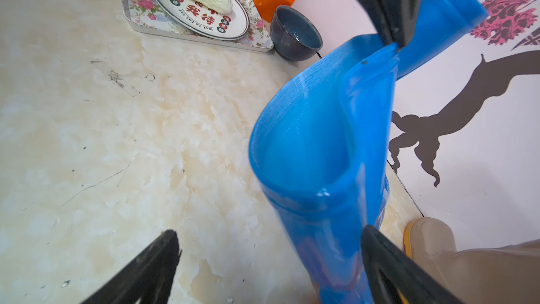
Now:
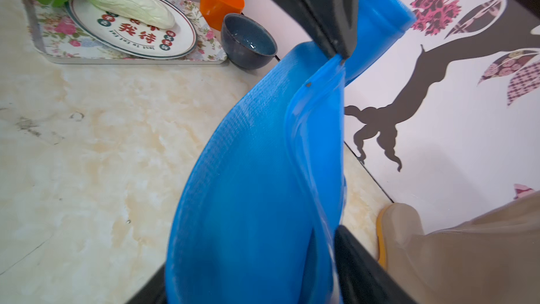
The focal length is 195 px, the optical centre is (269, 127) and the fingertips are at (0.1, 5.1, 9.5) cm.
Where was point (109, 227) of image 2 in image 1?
[168, 171]
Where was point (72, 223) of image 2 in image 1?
[142, 161]
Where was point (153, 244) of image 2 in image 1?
[200, 194]
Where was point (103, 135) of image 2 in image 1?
[168, 96]
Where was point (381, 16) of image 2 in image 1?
[452, 6]
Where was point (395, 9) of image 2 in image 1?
[468, 1]
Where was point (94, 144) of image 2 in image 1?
[161, 102]
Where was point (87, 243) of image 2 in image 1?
[151, 179]
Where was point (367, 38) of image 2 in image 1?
[429, 30]
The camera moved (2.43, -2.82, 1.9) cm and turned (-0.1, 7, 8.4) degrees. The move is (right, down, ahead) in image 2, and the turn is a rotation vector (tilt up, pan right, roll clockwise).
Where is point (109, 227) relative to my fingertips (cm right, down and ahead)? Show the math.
Same point in image 1: (168, 171)
Lens distortion: small, but non-square pixels can throw off triangulation
Depth ~ 20.6 cm
Right of the camera ~ -16.8 cm
Down from the camera ~ 9.8 cm
Offset = (right, down, depth) - fingertips = (-16.8, 9.8, 20.6) - (0.1, 5.1, 9.5) = (-16.9, 4.7, 11.1) cm
Between the fingers? no
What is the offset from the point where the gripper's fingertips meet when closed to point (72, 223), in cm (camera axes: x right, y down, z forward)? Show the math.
Same point in image 1: (142, 161)
Lens distortion: small
Without the rotation = (142, 161) rotated by (0.1, -7, -8.4) degrees = (112, 186)
Shift in x = 112 - 72 = 40 px
Pixels from centre = 112 - 269 = -157 px
Depth = (focal length * move right - pixels from centre * move ahead) / shift = (195 * 2.43 - (-157) * 1.9) / 40 = (473.85 - (-298.3)) / 40 = 772.15 / 40 = 19.3 cm
Right of the camera ~ -19.4 cm
Down from the camera ~ 8.9 cm
Offset = (right, down, depth) - fingertips = (-19.4, 8.9, 19.3) - (0.1, 5.1, 9.5) = (-19.5, 3.8, 9.8) cm
Between the fingers? no
